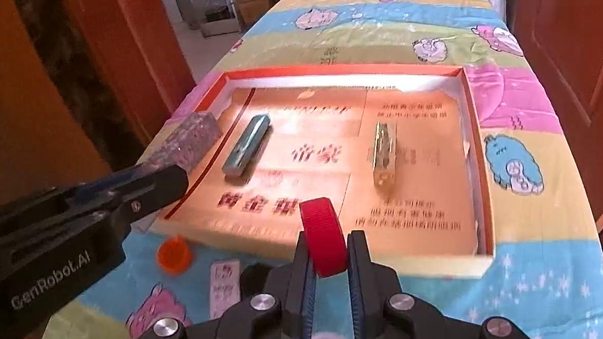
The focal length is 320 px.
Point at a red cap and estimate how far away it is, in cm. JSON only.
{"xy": [321, 225], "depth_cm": 10.0}
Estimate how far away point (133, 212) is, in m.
0.112
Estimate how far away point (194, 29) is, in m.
2.219
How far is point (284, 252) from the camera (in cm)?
21.6
